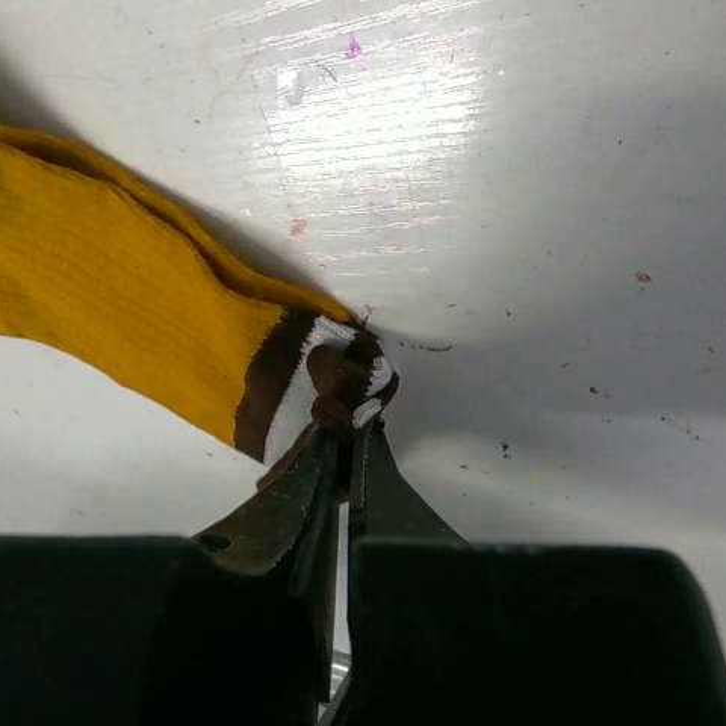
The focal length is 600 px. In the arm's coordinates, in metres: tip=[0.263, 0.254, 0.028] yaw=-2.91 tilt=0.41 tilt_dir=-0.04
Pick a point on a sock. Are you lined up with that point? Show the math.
Sock: at (15, 230)
Spot straight below the gripper: (378, 386)
Gap right in the picture ~ -0.103 m
Gap up in the picture ~ 0.030 m
Picture right, in the arm's axes = (cos(yaw), sin(yaw)) = (cos(-2.91), sin(-2.91)) = (-0.973, -0.230)
Picture up, in the arm's axes = (-sin(yaw), cos(yaw)) = (0.230, -0.973)
Move = gap right * picture right + gap up * picture up = -0.103 * (-0.973, -0.230) + 0.030 * (0.230, -0.973) = (0.107, -0.005) m
Goal = tip + move = (0.263, 0.254) + (0.107, -0.005) = (0.370, 0.249) m
Length of the move = sqrt(0.107**2 + (-0.005)**2) = 0.107 m
Lined up (within 0.02 m)? 0.107 >= 0.02, so no
